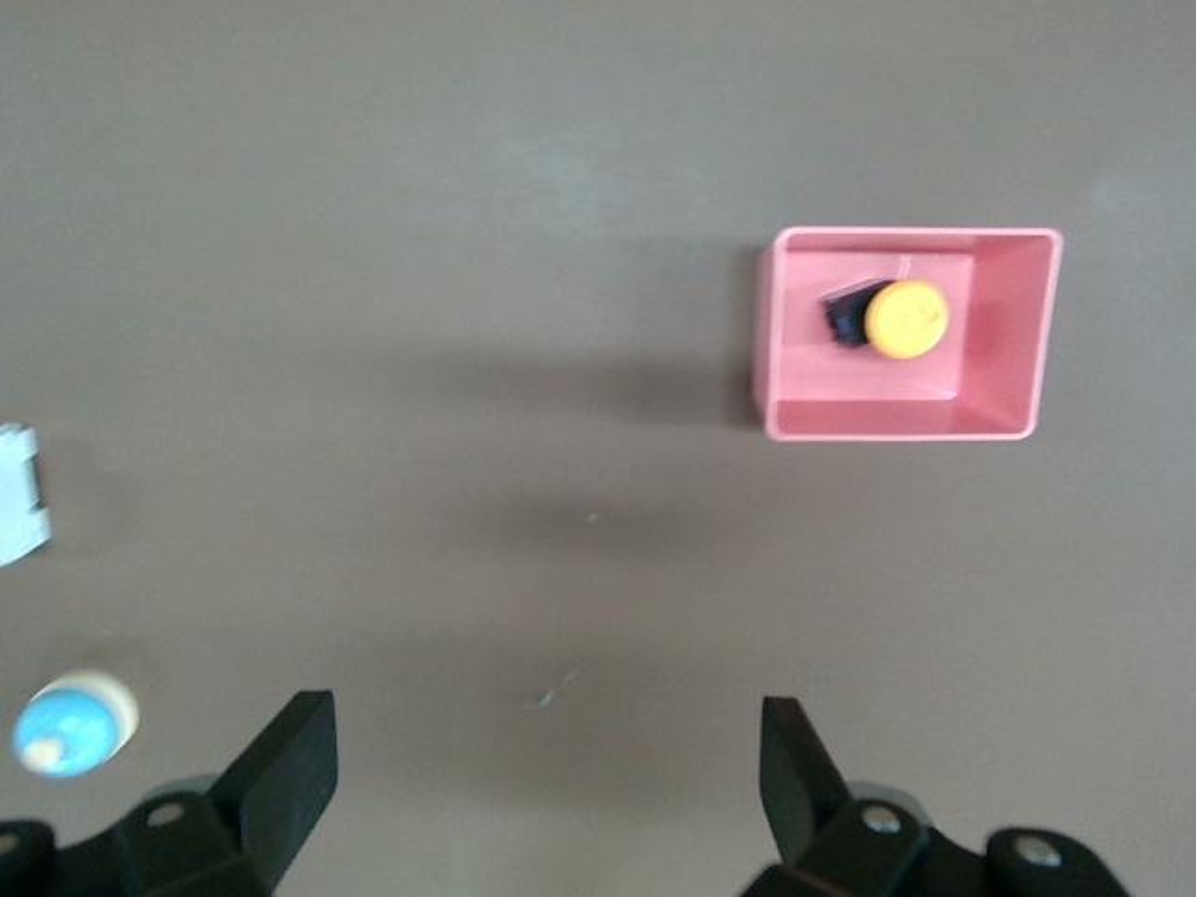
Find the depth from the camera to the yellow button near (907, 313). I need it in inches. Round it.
14 inches or so.

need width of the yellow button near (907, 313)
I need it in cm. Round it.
The yellow button near (907, 313): about 4 centimetres.

